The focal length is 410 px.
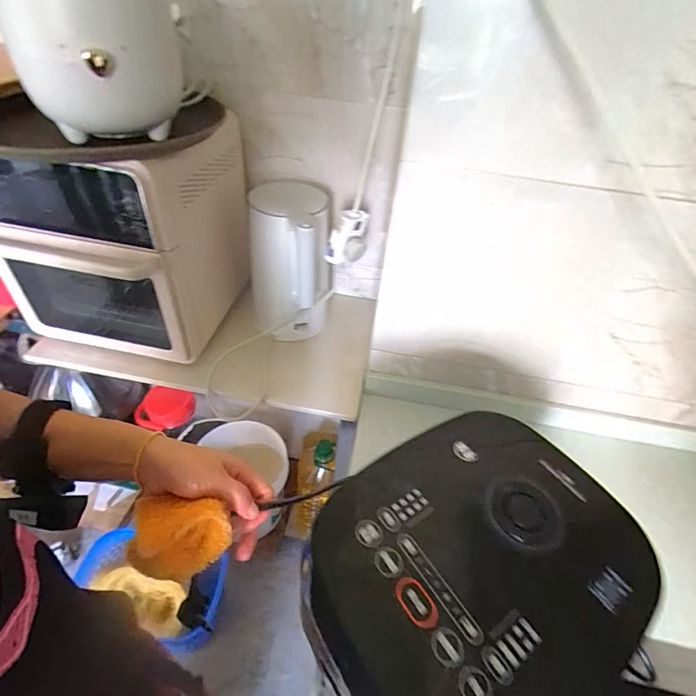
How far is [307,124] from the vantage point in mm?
751

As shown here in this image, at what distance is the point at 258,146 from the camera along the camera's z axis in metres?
0.739

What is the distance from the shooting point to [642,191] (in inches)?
17.64

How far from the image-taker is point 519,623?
30.5 cm

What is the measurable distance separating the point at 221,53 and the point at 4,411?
0.629 m

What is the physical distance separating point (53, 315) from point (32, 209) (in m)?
0.201

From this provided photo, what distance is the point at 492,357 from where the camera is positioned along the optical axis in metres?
0.650

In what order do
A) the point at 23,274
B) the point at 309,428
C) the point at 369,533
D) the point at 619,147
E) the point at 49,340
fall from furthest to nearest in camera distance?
the point at 309,428 → the point at 49,340 → the point at 23,274 → the point at 619,147 → the point at 369,533

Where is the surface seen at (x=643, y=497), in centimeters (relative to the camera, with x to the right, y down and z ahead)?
(44.6, 22.5, 61.4)

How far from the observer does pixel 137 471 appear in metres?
0.354

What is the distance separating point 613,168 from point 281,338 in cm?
56.8

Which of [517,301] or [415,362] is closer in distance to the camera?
[517,301]

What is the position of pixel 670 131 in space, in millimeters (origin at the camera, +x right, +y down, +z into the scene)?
(329, -221, 418)

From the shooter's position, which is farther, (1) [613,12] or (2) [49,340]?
(2) [49,340]

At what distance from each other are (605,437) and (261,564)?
0.969 m

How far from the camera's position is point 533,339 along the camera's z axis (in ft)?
2.010

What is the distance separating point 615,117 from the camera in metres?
0.423

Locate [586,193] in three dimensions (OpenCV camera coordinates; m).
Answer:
(0.266, -0.173, 0.456)

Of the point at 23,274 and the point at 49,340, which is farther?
the point at 49,340

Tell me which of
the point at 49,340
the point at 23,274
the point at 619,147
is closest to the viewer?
the point at 619,147

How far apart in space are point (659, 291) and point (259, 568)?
1162mm

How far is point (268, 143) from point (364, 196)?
203mm

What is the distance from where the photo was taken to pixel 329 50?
2.132 ft
